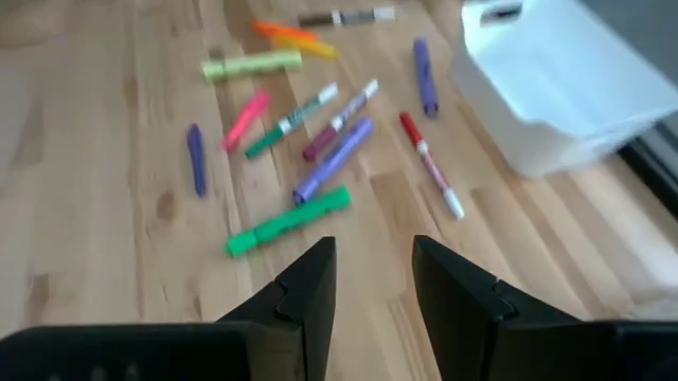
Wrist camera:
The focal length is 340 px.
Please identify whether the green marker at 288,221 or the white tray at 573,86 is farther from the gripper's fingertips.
the white tray
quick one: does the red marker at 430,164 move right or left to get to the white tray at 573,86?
right
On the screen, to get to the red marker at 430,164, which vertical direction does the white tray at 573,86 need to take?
down
